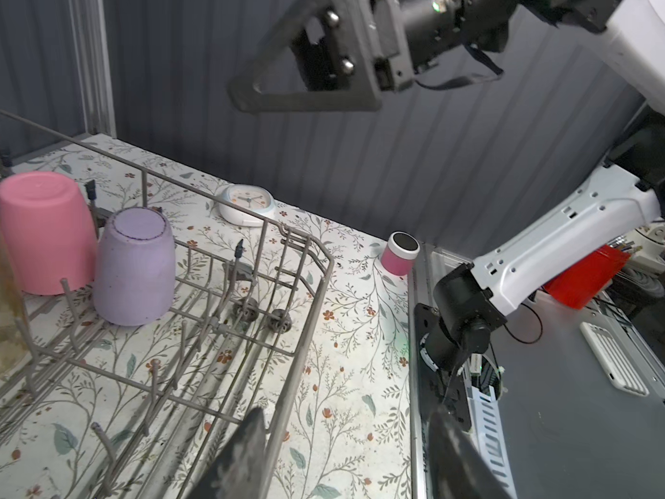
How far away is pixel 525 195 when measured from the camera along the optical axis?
0.65 meters

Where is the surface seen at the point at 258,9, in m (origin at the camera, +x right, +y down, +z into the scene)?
(-0.129, -0.395, 0.562)

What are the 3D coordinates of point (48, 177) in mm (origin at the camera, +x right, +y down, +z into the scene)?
(-284, -68, 333)

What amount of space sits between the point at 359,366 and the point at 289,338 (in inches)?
4.12

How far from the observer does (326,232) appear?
2.204 feet

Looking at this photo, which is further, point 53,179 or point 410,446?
point 410,446

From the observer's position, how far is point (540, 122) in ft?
1.88

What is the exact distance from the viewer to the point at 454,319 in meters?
0.41

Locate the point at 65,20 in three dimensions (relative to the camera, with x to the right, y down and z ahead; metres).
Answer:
(-0.483, -0.389, 0.593)

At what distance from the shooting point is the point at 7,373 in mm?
307

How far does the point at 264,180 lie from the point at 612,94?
68.4cm

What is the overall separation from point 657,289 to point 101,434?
178.3cm

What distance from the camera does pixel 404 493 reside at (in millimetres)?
351

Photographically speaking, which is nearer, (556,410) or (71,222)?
(71,222)

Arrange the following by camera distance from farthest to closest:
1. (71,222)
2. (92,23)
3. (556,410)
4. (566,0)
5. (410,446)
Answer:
(92,23), (556,410), (410,446), (71,222), (566,0)

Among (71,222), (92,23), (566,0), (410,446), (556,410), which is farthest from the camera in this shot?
(92,23)

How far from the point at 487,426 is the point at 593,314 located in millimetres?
502

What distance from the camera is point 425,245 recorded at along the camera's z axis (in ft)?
2.45

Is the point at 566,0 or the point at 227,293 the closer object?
the point at 566,0

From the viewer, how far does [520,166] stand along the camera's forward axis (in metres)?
0.62

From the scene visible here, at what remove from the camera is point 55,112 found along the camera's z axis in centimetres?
63.9

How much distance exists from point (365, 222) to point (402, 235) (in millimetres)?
134

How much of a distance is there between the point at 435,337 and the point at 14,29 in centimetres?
79.8
